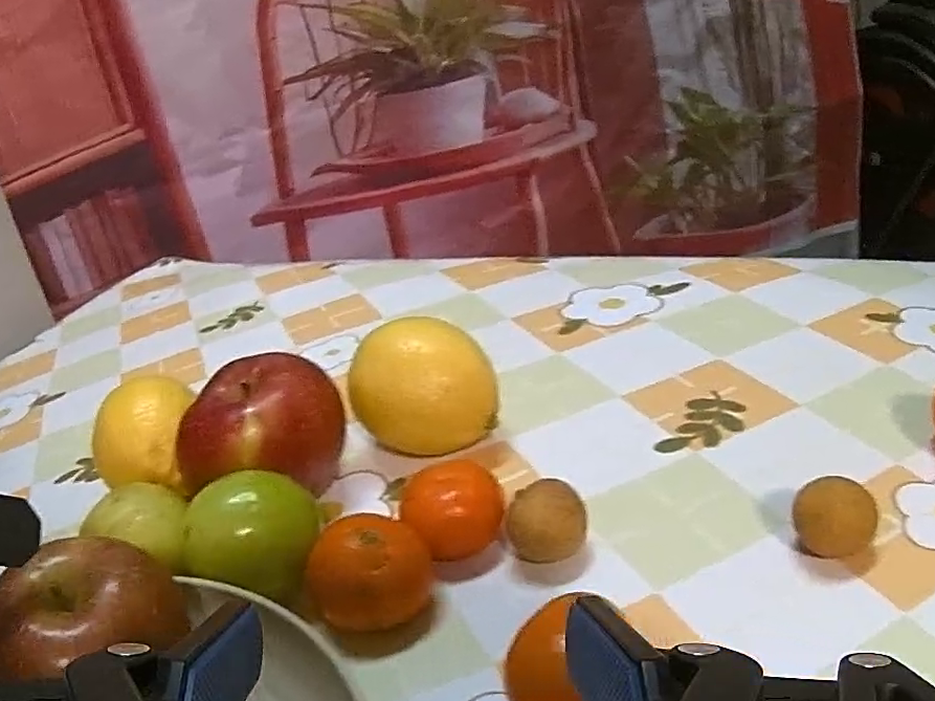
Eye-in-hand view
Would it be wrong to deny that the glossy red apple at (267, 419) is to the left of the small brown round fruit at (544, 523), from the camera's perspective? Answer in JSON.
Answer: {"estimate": "yes"}
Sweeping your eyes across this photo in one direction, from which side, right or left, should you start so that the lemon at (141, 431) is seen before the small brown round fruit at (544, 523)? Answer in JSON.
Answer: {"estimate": "left"}
